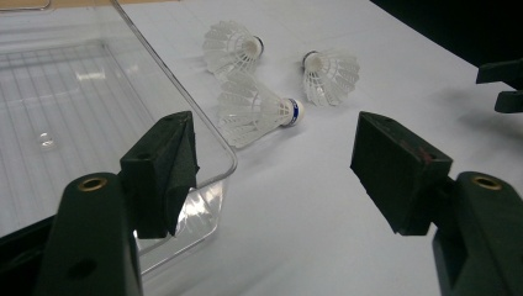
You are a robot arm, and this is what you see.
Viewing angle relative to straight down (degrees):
42°
